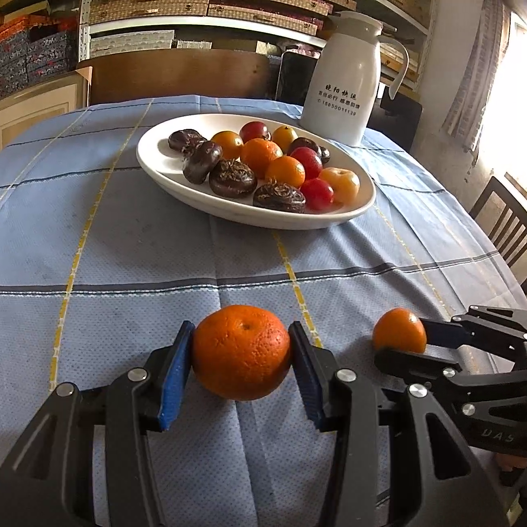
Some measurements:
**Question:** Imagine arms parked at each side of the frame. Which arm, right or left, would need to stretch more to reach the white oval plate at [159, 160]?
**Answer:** right

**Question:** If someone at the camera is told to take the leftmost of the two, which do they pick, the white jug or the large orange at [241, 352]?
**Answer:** the large orange

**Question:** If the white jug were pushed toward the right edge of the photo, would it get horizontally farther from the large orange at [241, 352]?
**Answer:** yes

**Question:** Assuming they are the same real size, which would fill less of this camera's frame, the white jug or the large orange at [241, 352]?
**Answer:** the white jug

